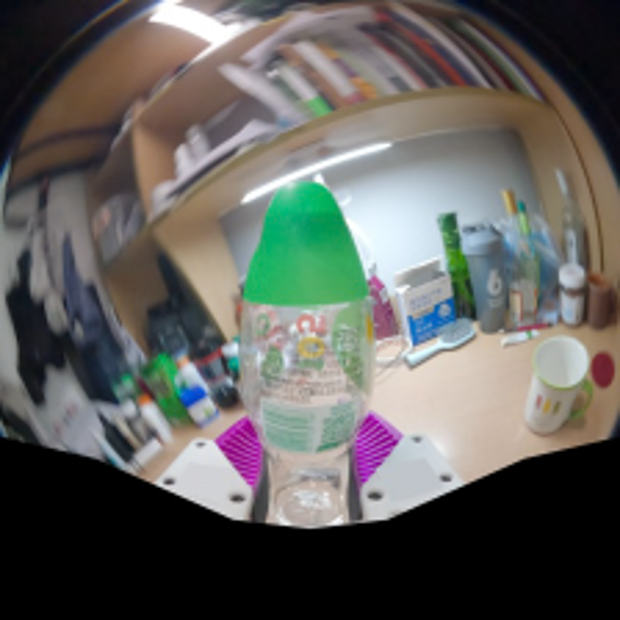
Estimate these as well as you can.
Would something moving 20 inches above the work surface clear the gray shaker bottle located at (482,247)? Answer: yes
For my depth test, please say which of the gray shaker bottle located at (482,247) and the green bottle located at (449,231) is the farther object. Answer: the green bottle
